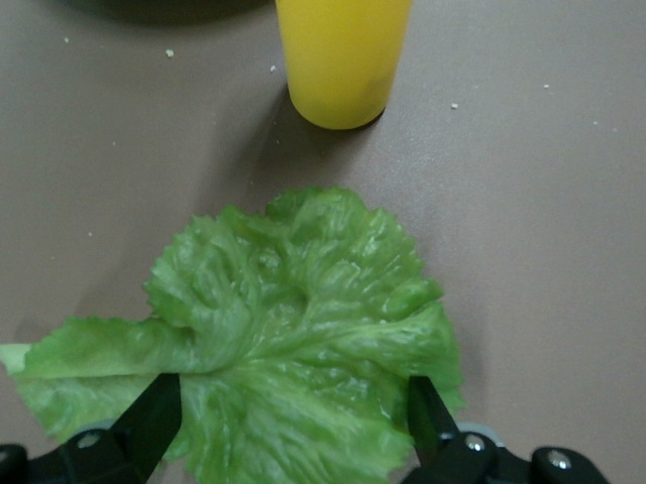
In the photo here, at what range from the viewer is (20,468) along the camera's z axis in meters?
0.10

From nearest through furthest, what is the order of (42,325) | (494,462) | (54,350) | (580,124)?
1. (494,462)
2. (54,350)
3. (42,325)
4. (580,124)

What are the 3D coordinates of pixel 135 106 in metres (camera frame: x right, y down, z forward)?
(-0.089, -0.064, 0.181)

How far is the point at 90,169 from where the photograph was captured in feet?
0.57

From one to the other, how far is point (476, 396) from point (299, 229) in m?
0.09

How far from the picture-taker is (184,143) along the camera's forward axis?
17.6 centimetres

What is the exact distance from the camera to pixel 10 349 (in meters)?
0.14

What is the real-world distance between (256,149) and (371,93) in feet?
0.18

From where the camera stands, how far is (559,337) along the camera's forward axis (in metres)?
0.16

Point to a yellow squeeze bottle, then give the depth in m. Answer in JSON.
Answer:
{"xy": [344, 59], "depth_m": 0.137}

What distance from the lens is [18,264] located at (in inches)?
6.37

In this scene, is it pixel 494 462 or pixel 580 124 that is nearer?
pixel 494 462

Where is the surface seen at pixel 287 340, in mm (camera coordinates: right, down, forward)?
(-13, 33, 135)

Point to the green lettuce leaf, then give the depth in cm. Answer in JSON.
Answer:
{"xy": [293, 322], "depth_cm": 13.9}

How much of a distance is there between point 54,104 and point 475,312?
21.1 centimetres

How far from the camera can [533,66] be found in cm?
18.8

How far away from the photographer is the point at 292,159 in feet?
0.57

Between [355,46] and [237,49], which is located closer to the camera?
[355,46]

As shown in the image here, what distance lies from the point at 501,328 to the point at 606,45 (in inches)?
5.99
